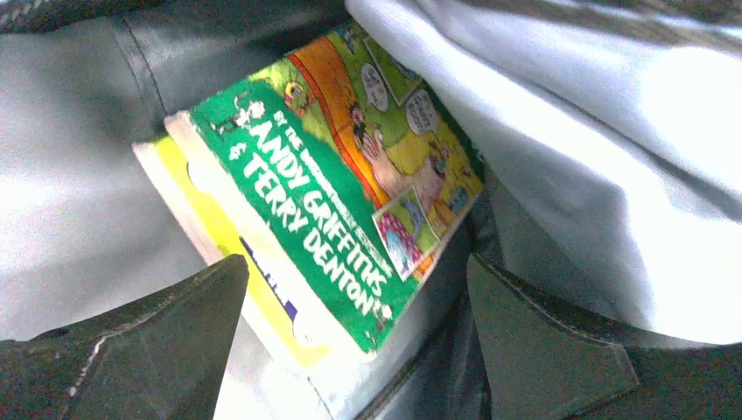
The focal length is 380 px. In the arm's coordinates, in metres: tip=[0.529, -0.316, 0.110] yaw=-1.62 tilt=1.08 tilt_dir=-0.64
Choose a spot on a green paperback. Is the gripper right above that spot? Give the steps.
Green paperback: pixel (332, 219)
Where the gripper would land: (318, 255)
Error right in the image ~ 0.008 m
Error up in the image ~ 0.015 m
Image right, in the arm's axes = (cos(yaw), sin(yaw)) = (cos(-1.62), sin(-1.62)) = (-0.049, -0.999)
Image up, in the arm's axes = (-sin(yaw), cos(yaw)) = (0.999, -0.049)
Move = error right * image right + error up * image up = 0.008 * (-0.049, -0.999) + 0.015 * (0.999, -0.049) = (0.015, -0.009) m
Target = tip + move = (0.529, -0.316) + (0.015, -0.009) = (0.544, -0.325) m
Distance to move = sqrt(0.015**2 + (-0.009)**2) = 0.017 m
Lined up (within 0.02 m)? 0.017 < 0.02, so yes
